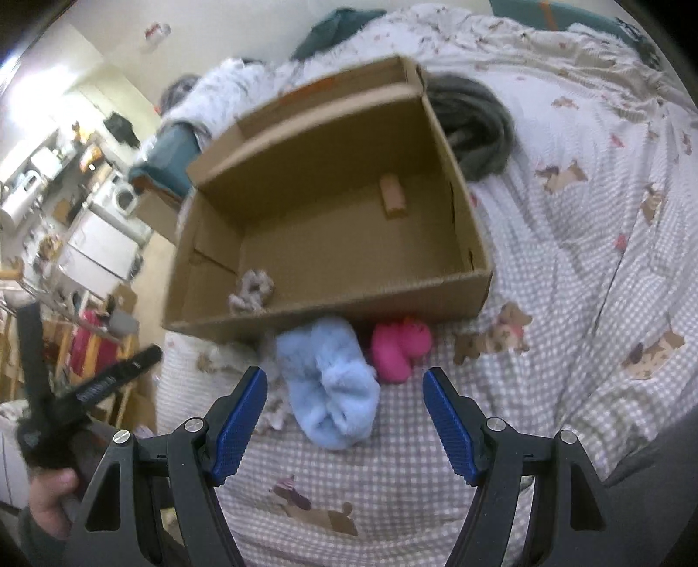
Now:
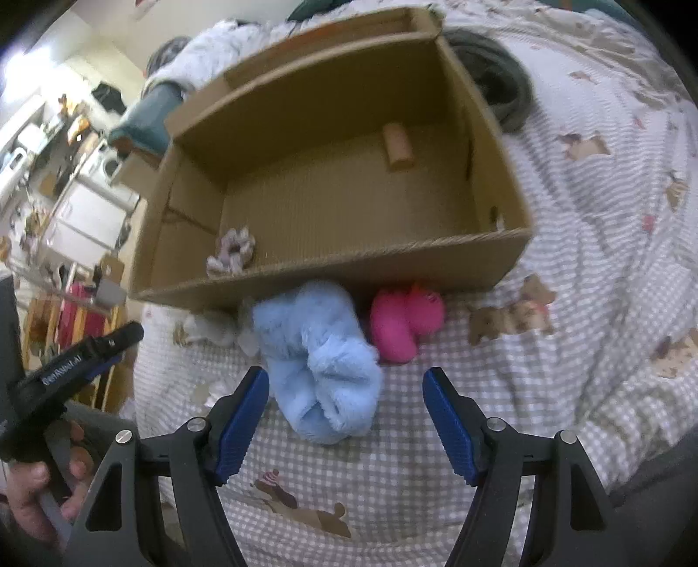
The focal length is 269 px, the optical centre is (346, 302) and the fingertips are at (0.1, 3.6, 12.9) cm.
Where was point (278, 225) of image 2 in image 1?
[291, 268]
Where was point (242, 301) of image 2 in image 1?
[264, 333]
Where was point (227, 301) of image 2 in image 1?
[250, 334]
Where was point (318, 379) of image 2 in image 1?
[329, 393]
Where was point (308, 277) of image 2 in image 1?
[320, 314]
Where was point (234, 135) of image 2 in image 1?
[252, 186]
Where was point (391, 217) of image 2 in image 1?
[388, 261]
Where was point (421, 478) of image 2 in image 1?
[416, 476]
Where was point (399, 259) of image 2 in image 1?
[389, 298]
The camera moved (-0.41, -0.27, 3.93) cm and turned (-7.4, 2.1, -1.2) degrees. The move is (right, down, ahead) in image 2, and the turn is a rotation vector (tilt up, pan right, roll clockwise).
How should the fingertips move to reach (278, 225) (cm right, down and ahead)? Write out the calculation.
In image 1: (291, 268)
Lens distortion: small
With the camera's turn undone = (291, 268) rotated by (7.4, -2.1, 1.2) degrees = (280, 230)
Disparity in y = 230 − 225 = 5 px, too small to triangulate
Depth by eye ≈ 25.7 cm
Right of the camera ≈ -6.9 cm
Down from the camera ≈ -7.8 cm
From the fingertips = (right, down, depth) − fingertips = (-6.9, -7.8, 25.7) − (0.1, 3.6, 12.9) = (-7.0, -11.4, 12.8) cm
Would closing now pinch that exact spot? no
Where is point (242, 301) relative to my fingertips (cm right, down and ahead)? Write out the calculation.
In image 1: (264, 333)
Lens distortion: too large to triangulate
Depth by eye ≈ 19.5 cm
Right of the camera ≈ -8.0 cm
Down from the camera ≈ -0.1 cm
From the fingertips = (right, down, depth) − fingertips = (-8.0, -0.1, 19.5) − (0.1, 3.6, 12.9) = (-8.1, -3.7, 6.6) cm
Would closing now pinch that exact spot? no
